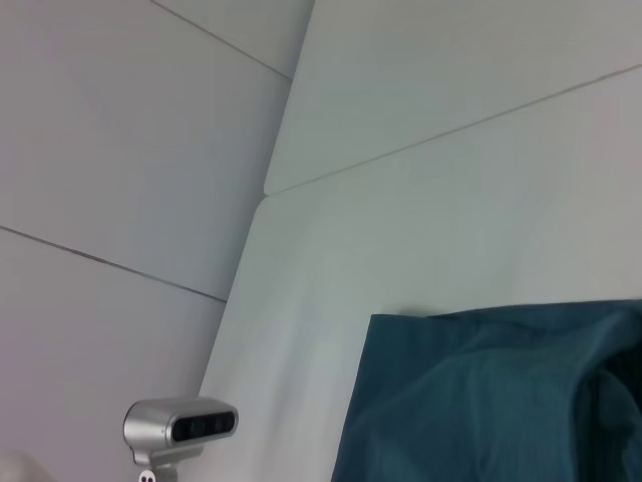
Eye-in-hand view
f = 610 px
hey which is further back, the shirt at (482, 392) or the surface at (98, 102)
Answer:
the surface at (98, 102)
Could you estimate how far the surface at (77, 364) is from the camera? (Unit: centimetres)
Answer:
roughly 84.4 centimetres
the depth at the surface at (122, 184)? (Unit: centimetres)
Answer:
roughly 88.3 centimetres
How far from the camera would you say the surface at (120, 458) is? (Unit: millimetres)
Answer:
roughly 880 millimetres
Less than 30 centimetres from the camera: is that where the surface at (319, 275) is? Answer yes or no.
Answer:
no
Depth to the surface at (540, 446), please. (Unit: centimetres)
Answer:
roughly 37.7 centimetres
